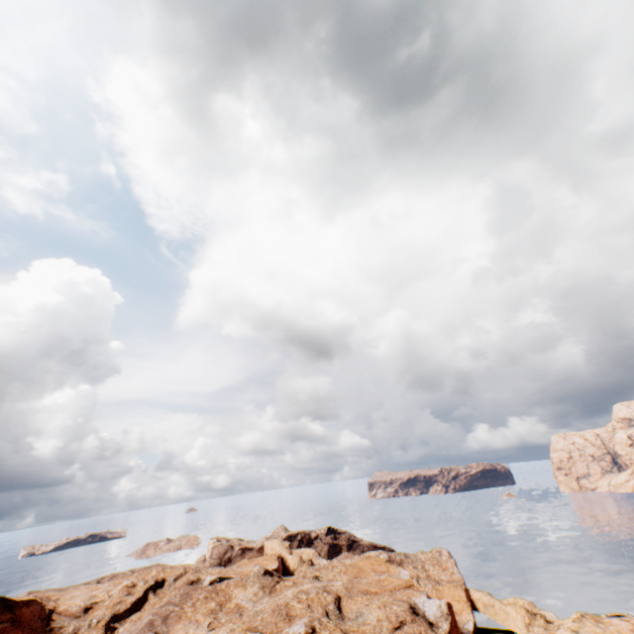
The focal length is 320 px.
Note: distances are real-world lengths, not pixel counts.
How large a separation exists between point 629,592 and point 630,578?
8.03m

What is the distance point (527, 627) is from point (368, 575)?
75.2ft

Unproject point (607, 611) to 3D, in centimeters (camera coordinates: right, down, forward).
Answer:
(4726, 4791, 5153)

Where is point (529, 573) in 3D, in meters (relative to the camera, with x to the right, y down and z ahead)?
(46.75, 56.34, 69.75)

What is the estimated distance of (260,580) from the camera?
1981 inches

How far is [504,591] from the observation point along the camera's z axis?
62500mm

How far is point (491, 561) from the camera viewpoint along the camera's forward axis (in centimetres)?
7938

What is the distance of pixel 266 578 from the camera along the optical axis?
167 ft

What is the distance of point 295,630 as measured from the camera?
104 feet

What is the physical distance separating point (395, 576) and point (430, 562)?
22.2 m

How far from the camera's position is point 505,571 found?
72.5m

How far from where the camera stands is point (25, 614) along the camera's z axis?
122 ft

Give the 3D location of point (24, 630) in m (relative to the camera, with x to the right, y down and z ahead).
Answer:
(-33.47, 35.85, 36.25)

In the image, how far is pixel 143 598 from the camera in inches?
2089

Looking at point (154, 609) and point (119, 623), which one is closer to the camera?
point (154, 609)

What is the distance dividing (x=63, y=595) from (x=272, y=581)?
39.3 meters

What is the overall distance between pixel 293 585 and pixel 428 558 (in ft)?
104

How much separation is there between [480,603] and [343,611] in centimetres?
2885

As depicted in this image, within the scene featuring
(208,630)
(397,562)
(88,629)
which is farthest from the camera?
(397,562)

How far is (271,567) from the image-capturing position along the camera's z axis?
65.4 metres

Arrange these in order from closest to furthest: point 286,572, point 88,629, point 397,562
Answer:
1. point 88,629
2. point 397,562
3. point 286,572

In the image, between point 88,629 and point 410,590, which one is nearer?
point 410,590
